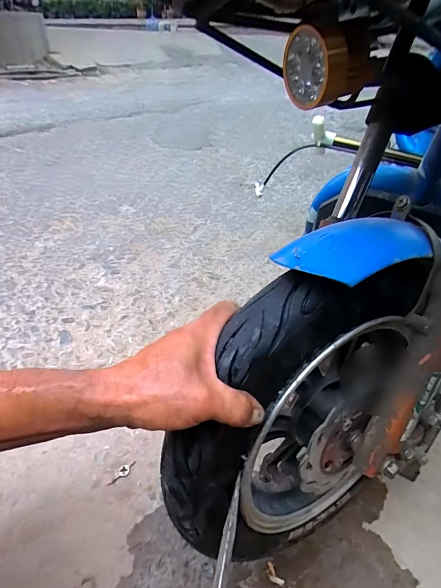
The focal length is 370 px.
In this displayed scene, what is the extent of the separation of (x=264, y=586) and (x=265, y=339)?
0.438 metres

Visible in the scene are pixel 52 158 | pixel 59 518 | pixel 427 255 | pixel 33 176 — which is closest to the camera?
pixel 427 255

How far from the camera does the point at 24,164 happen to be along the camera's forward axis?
1993 mm

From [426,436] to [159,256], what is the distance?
38.93 inches

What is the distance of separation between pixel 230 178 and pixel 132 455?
60.79 inches

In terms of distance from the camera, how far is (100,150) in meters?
2.252

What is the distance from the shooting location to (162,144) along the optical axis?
2.377m

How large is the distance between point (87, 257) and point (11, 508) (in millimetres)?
805

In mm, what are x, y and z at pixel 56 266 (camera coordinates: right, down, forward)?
(-525, -88, 1172)

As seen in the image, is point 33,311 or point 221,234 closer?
point 33,311

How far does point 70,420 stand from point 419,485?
2.088ft

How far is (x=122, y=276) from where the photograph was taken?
1.154m

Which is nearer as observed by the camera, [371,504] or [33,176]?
[371,504]

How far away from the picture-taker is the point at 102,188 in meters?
1.702

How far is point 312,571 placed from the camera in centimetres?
52.8

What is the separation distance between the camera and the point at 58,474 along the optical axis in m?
0.625

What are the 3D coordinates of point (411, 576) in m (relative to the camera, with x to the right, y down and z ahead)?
(0.278, 0.411, 0.533)

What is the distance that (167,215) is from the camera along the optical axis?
5.002ft

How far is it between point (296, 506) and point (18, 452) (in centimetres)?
51.0

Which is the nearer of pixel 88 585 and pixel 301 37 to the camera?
pixel 301 37

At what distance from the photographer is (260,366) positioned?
0.931 ft

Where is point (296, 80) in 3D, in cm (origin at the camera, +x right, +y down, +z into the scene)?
(5.7, -16.1, 27.7)

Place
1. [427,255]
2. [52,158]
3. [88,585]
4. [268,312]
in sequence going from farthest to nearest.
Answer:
[52,158] → [88,585] → [427,255] → [268,312]
